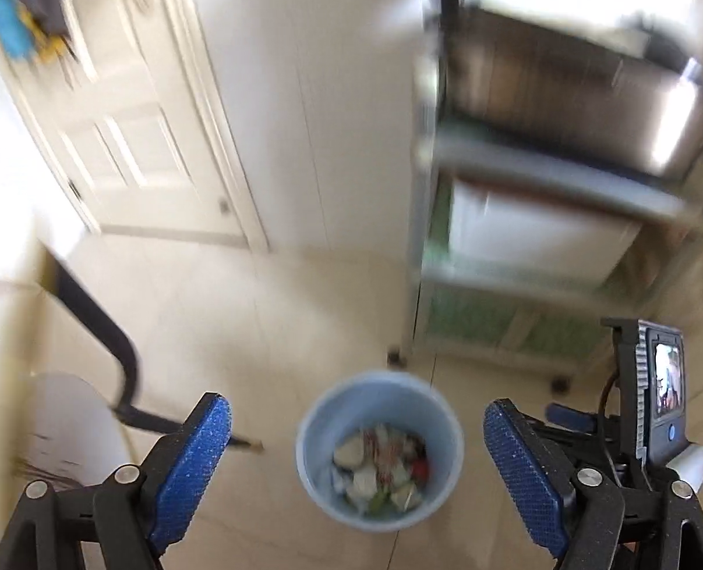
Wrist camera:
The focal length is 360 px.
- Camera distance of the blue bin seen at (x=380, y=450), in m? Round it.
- About 0.60 metres.
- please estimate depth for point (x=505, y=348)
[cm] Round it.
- About 56 centimetres.
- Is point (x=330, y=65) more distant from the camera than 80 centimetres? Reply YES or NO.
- NO.
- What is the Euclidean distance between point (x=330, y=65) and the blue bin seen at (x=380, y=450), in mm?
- About 693 millimetres.
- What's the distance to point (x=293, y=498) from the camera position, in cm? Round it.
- About 63 centimetres.
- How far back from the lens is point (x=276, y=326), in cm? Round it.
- About 86 centimetres.
